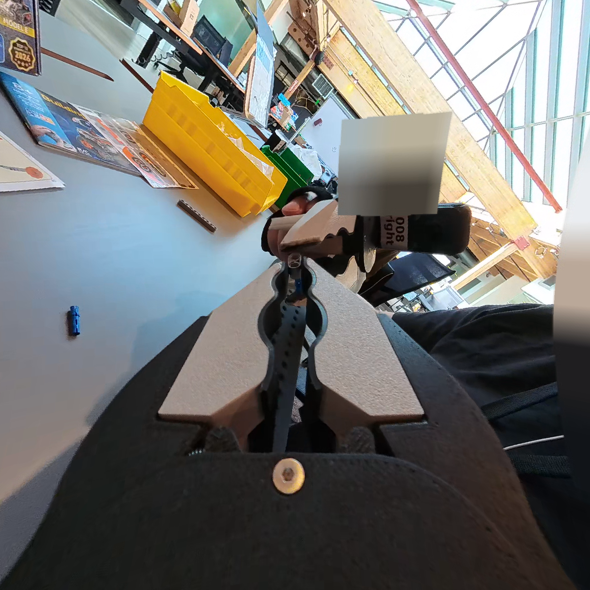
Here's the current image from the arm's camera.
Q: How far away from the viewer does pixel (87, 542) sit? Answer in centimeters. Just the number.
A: 4.4
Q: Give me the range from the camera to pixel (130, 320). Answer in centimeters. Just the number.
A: 23.9
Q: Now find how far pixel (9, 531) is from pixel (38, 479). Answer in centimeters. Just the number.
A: 2.1
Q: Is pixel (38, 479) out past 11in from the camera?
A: no
